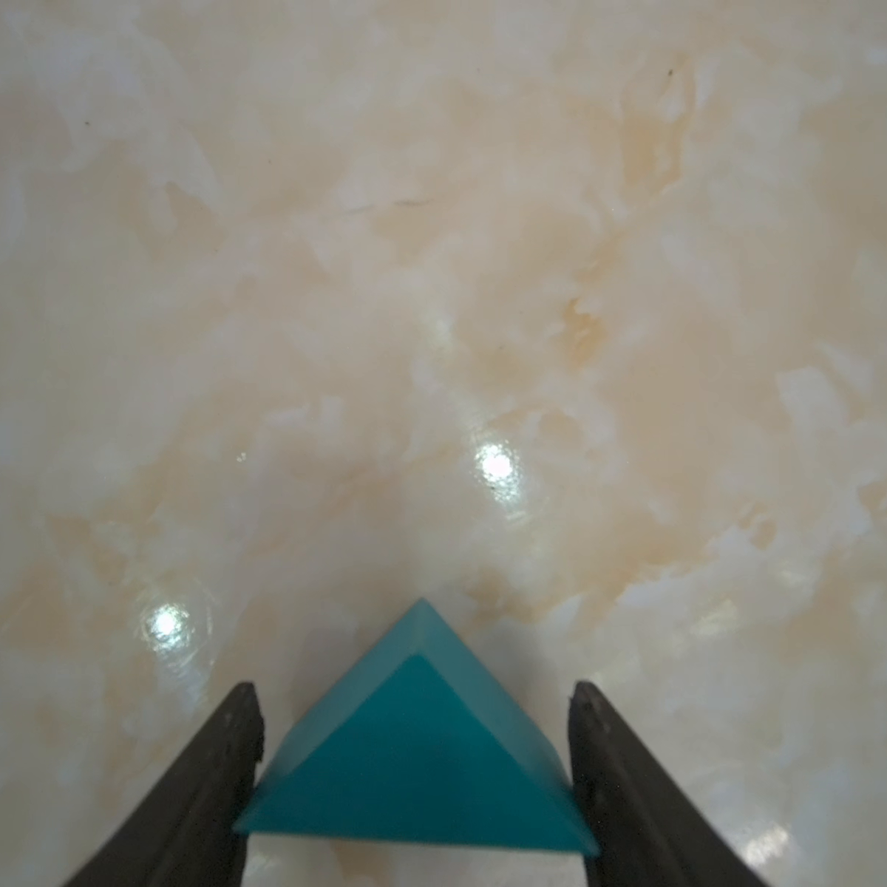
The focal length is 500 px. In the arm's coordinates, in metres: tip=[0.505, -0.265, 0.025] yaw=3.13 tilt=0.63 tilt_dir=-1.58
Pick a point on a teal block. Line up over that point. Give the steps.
Teal block: at (417, 755)
Spot straight below the gripper: (417, 713)
Gap right in the image: about 0.000 m
Gap up in the image: about 0.002 m
Image right, in the arm's axes = (cos(yaw), sin(yaw)) = (cos(3.13), sin(3.13)) = (-1.000, 0.012)
Image up, in the arm's axes = (-sin(yaw), cos(yaw)) = (-0.012, -1.000)
Move = gap right * image right + gap up * image up = 0.000 * (-1.000, 0.012) + 0.002 * (-0.012, -1.000) = (0.000, -0.002) m
Target = tip + move = (0.505, -0.265) + (0.000, -0.002) = (0.505, -0.267) m
Length of the move = sqrt(0.000^2 + (-0.002)^2) = 0.002 m
Lined up before the move (within 0.02 m)? 0.002 < 0.02, so yes
